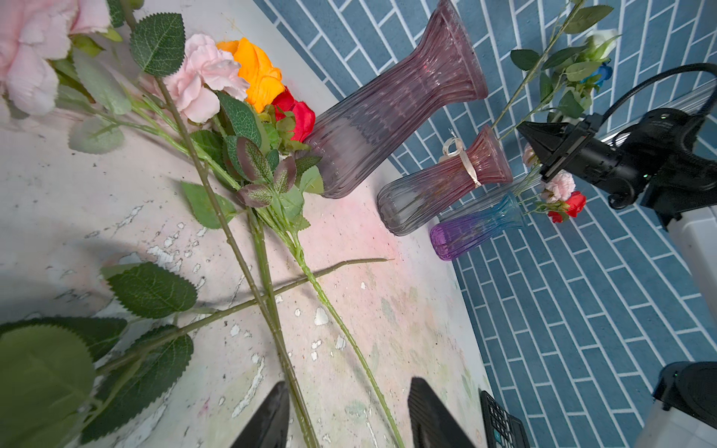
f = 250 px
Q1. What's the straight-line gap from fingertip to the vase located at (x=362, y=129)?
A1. around 26.7 cm

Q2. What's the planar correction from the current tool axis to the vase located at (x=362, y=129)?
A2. right: 1.9 cm / up: 6.9 cm

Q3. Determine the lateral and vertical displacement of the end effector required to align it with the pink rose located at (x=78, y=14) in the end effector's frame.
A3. left: 13.0 cm / up: 12.7 cm

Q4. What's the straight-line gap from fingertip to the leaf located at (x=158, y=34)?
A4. around 23.2 cm

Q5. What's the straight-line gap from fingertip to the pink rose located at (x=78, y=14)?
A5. around 20.7 cm

